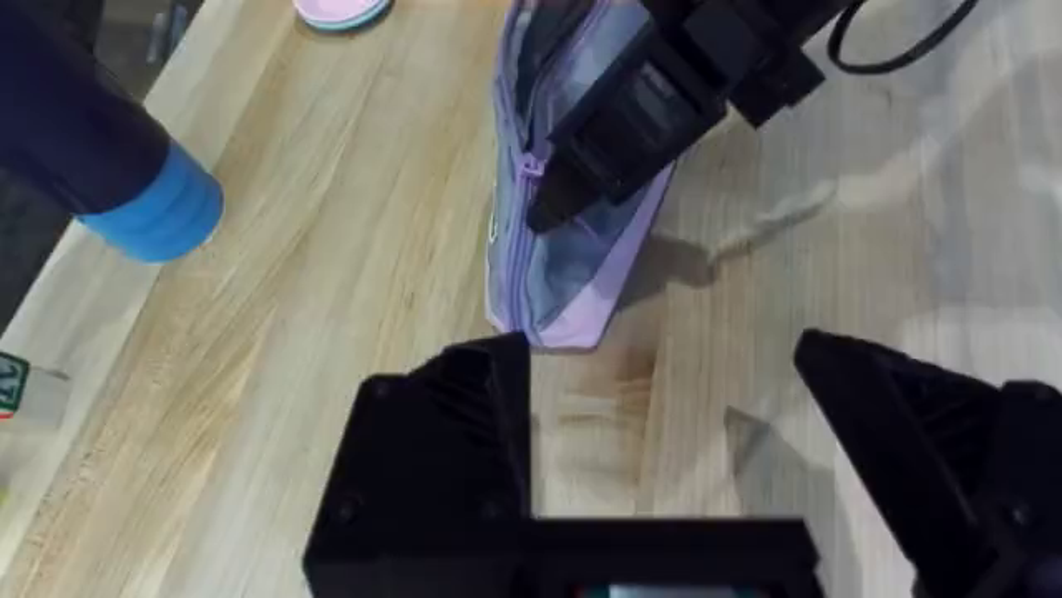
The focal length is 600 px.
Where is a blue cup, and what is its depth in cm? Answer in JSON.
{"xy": [153, 196], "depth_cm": 35.7}
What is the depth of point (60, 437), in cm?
35.1
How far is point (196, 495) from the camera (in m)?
0.327
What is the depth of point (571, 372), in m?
0.331
